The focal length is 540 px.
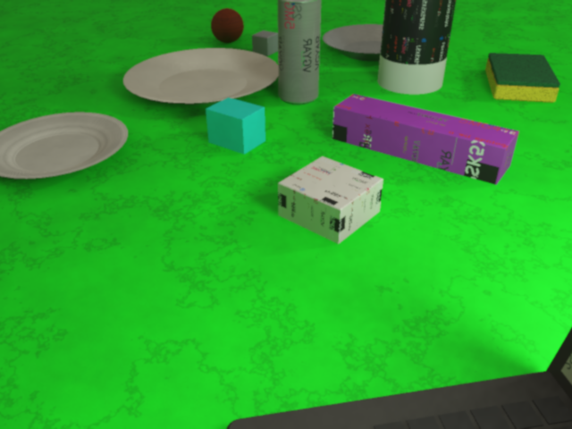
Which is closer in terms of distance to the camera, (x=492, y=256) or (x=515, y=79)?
(x=492, y=256)

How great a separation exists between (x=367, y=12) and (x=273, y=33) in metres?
0.298

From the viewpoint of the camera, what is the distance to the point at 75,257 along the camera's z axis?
450 millimetres

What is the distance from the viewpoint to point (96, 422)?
32.0cm

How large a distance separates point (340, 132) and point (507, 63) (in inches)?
11.68

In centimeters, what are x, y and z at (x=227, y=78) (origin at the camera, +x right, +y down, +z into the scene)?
(-8.5, -19.9, 78.7)

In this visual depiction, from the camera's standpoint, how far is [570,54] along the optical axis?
33.78 inches

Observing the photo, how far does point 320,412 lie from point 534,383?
130mm

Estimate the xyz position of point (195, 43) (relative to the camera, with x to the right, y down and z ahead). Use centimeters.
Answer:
(-15.9, -30.0, 94.3)

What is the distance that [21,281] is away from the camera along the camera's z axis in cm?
42.4

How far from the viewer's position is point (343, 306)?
1.323 feet

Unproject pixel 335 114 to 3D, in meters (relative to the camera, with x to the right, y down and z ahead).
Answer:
(0.055, -0.111, 0.610)

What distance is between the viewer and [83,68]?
0.845m

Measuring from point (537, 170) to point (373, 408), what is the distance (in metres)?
0.360

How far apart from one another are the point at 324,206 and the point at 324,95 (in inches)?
12.78

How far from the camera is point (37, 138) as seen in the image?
62.7 centimetres

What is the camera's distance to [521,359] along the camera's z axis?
1.190 ft

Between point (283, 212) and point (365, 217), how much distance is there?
73 mm

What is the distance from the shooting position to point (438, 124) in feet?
1.850
